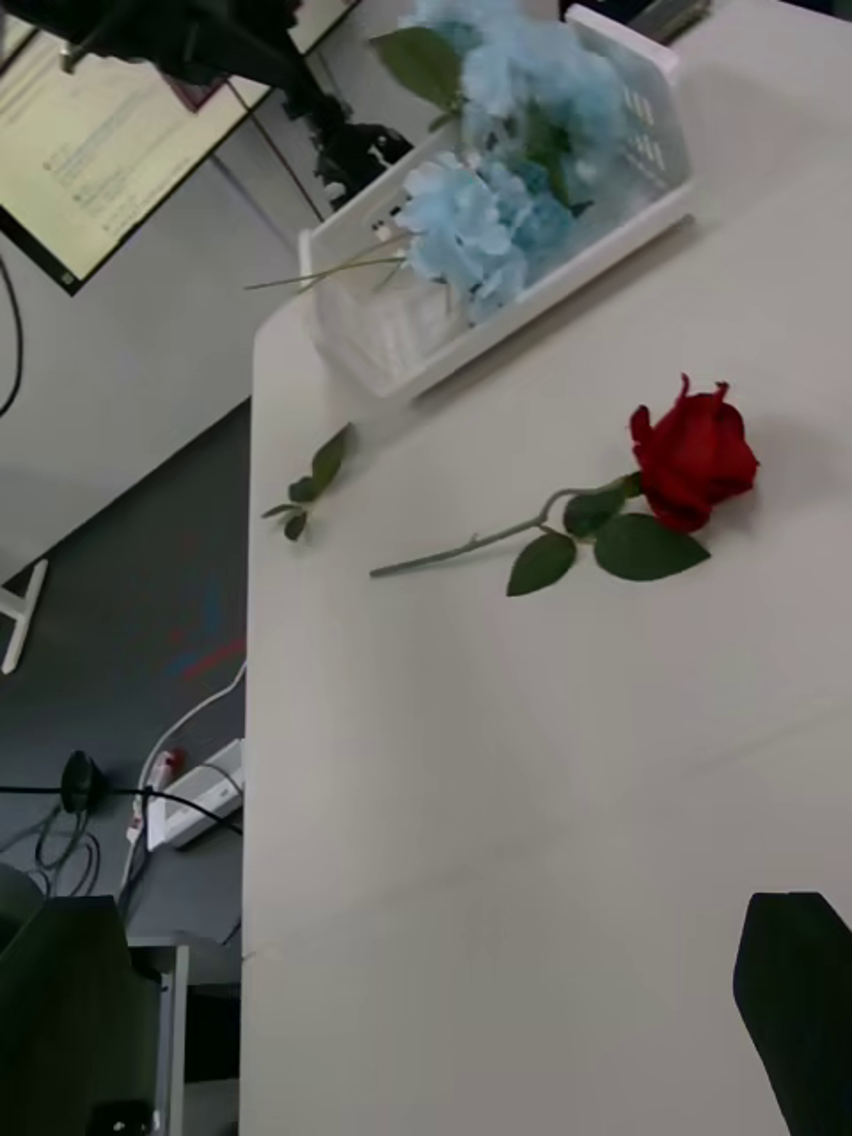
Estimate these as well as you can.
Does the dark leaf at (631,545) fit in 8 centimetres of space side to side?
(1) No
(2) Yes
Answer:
2
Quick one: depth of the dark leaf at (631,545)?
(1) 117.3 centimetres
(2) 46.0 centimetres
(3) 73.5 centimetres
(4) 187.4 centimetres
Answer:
2
